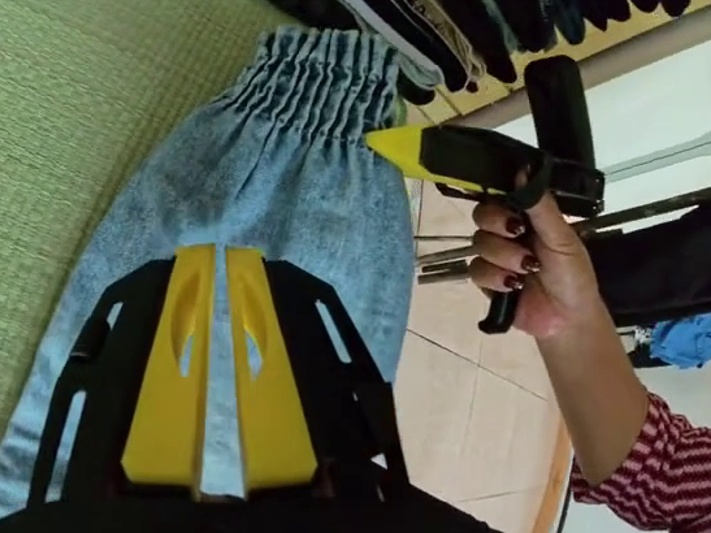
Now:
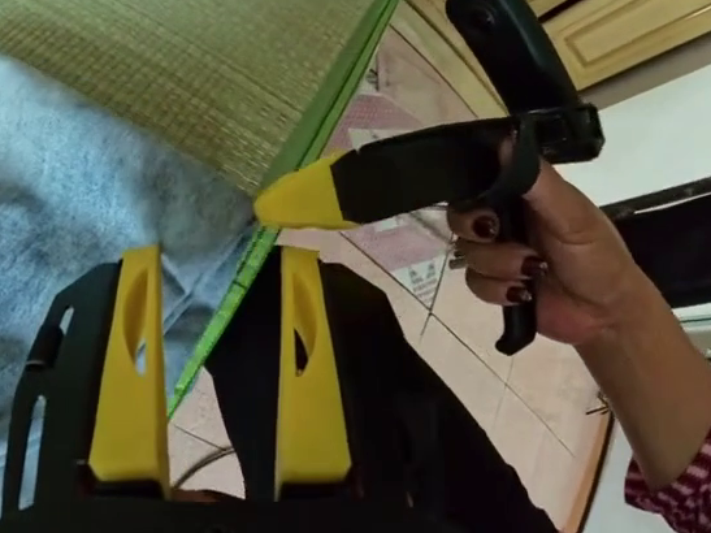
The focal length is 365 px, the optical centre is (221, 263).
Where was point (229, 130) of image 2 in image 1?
hidden
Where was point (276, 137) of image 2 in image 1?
hidden
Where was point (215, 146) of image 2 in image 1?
hidden
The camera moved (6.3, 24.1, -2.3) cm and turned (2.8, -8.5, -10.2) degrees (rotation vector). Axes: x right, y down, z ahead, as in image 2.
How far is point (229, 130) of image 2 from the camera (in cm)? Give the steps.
In image 1: hidden, so can't triangulate
Estimated depth ≈ 26.7 cm
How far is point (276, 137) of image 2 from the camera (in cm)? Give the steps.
In image 1: hidden, so can't triangulate
Estimated depth ≈ 27.9 cm
